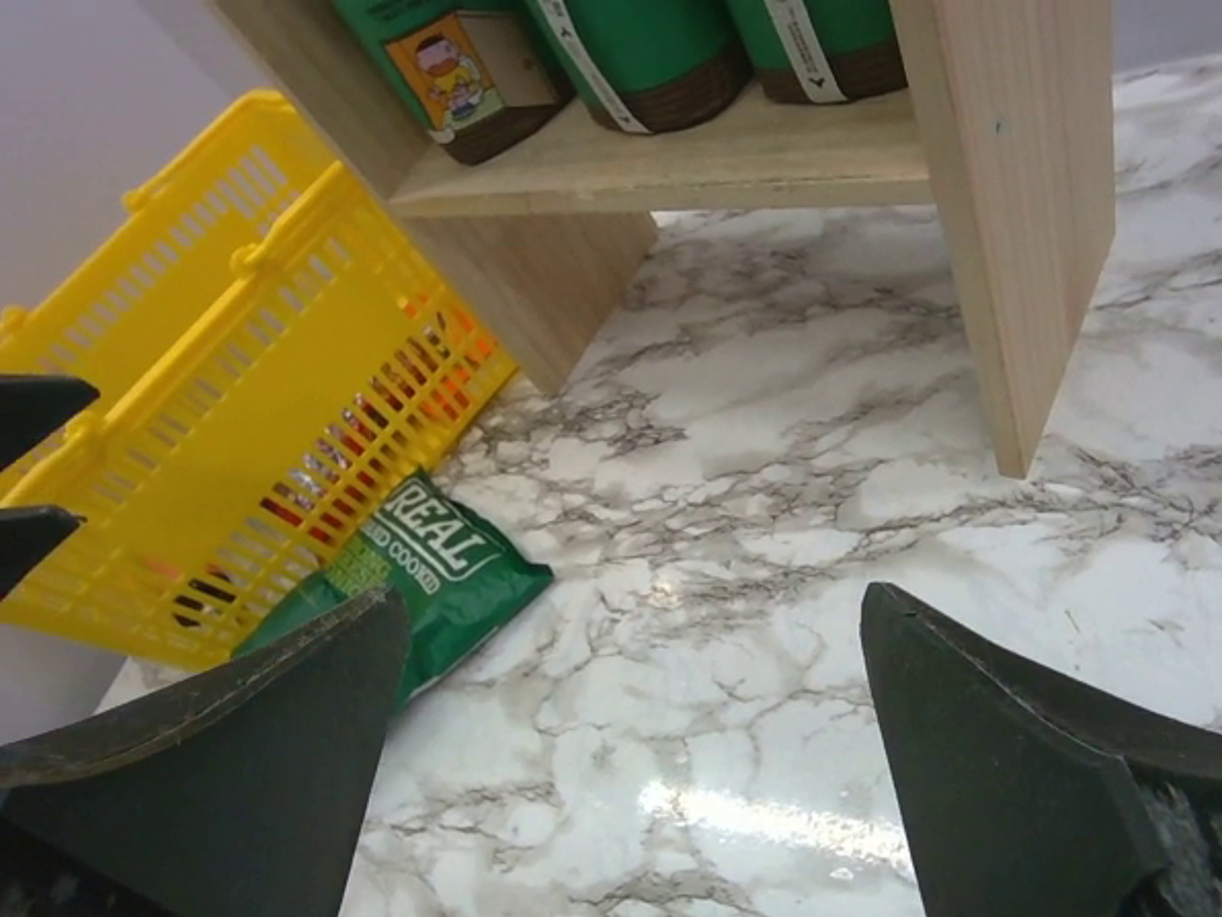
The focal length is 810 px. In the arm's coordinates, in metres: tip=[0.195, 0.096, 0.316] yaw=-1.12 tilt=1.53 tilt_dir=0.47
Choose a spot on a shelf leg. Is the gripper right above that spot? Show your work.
Shelf leg: pixel (1009, 76)
Where the gripper would land: (939, 899)
Gap right in the picture ≈ 0.124 m
Gap up in the picture ≈ 0.249 m
Picture right, in the arm's axes = (cos(yaw), sin(yaw)) = (cos(-1.12), sin(-1.12)) = (0.436, -0.900)
Picture up, in the arm's axes = (-sin(yaw), cos(yaw)) = (0.900, 0.436)
Move = gap right * picture right + gap up * picture up = 0.124 * (0.436, -0.900) + 0.249 * (0.900, 0.436) = (0.278, -0.003) m
New position = tip + move = (0.195, 0.096) + (0.278, -0.003) = (0.473, 0.093) m
Distance to move = sqrt(0.278^2 + (-0.003)^2) = 0.278 m
Lined up (within 0.02 m)? 0.278 >= 0.02, so no
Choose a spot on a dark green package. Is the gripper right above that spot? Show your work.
Dark green package: pixel (462, 579)
Where the gripper would land: (939, 899)
Gap right in the picture ≈ -0.271 m
Gap up in the picture ≈ 0.222 m
Picture right, in the arm's axes = (cos(yaw), sin(yaw)) = (cos(-1.12), sin(-1.12)) = (0.436, -0.900)
Picture up, in the arm's axes = (-sin(yaw), cos(yaw)) = (0.900, 0.436)
Move = gap right * picture right + gap up * picture up = -0.271 * (0.436, -0.900) + 0.222 * (0.900, 0.436) = (0.082, 0.341) m
New position = tip + move = (0.195, 0.096) + (0.082, 0.341) = (0.277, 0.437) m
Distance to move = sqrt(0.082^2 + 0.341^2) = 0.351 m
Lined up (within 0.02 m)? 0.351 >= 0.02, so no
